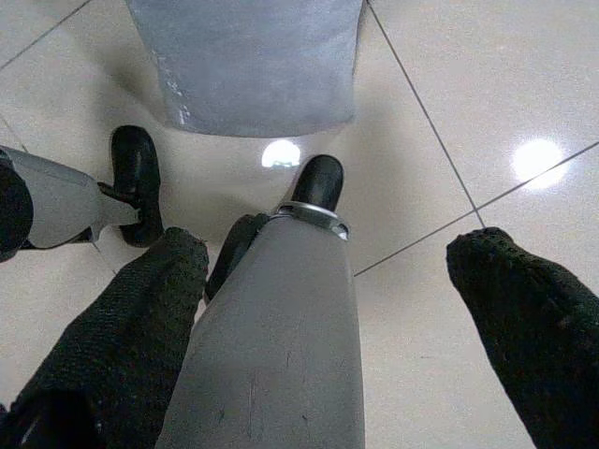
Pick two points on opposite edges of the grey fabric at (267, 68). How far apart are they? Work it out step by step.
Real span ≈ 21.6 cm
Opposite edges: (158, 68), (352, 68)
Span in pixels = 352 − 158 = 194 px
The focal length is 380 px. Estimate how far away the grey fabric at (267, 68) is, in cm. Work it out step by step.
Distance = focal length × real span / span in pixels = 380 × 21.6 / 194 = 42.3 cm
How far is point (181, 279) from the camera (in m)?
0.09
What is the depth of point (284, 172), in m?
0.60
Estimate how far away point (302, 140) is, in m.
0.59
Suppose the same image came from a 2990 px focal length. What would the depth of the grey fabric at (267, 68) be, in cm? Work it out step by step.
Distance = focal length × real span / span in pixels = 2990 × 21.6 / 194 = 332.9 cm
